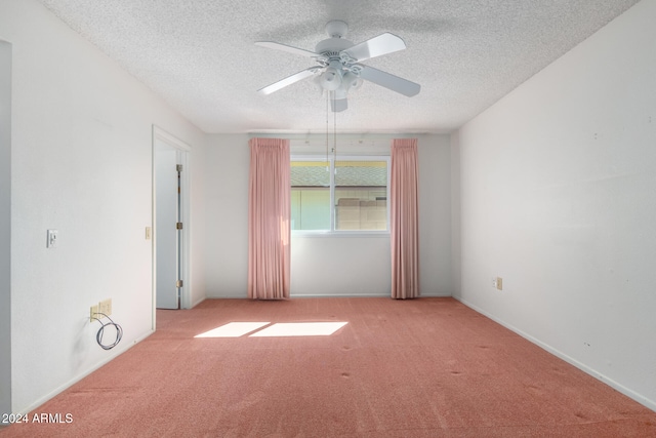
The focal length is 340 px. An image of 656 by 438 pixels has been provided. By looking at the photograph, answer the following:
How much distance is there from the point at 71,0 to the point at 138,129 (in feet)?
4.11

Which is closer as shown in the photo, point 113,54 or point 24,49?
point 24,49

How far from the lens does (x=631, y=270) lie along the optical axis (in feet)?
6.86

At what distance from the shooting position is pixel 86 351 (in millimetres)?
2389

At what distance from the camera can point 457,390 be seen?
84.7 inches

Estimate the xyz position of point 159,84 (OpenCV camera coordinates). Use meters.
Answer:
(-1.58, -1.26, 3.15)

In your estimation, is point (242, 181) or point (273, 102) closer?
point (273, 102)

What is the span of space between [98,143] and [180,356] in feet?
5.85

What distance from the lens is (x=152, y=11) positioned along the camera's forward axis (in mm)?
2055

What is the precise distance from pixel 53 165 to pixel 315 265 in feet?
10.9

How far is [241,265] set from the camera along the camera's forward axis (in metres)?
4.84

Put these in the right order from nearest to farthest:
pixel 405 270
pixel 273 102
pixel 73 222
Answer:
pixel 73 222, pixel 273 102, pixel 405 270

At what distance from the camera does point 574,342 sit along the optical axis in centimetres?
255

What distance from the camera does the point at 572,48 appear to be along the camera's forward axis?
8.26 feet

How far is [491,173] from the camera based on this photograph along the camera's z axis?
150 inches

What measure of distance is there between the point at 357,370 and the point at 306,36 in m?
2.40

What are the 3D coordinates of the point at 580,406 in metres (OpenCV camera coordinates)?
(1.48, 1.10, 1.97)

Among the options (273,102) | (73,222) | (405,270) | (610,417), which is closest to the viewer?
(610,417)

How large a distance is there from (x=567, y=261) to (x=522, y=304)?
0.75 meters

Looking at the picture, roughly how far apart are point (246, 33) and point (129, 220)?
186cm

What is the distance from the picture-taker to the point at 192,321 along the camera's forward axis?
12.2ft

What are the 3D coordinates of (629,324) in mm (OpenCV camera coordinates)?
(1880, 658, 2094)
